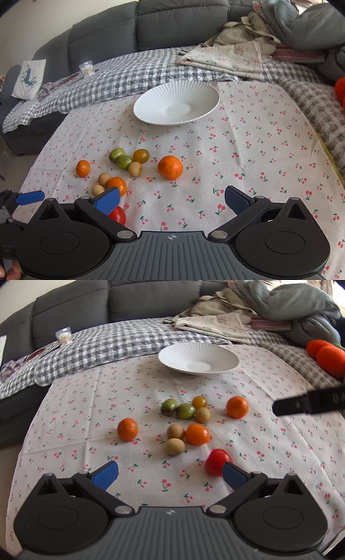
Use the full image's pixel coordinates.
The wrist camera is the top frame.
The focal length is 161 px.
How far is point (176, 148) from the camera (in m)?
0.323
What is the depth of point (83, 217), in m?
0.073
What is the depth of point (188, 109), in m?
0.403
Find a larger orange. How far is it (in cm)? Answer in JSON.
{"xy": [170, 167], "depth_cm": 25.3}
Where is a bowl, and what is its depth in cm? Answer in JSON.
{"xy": [177, 104], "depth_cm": 42.9}
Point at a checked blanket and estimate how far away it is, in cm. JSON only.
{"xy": [138, 71], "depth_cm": 53.8}
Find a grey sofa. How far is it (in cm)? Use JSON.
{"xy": [181, 23], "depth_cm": 72.8}
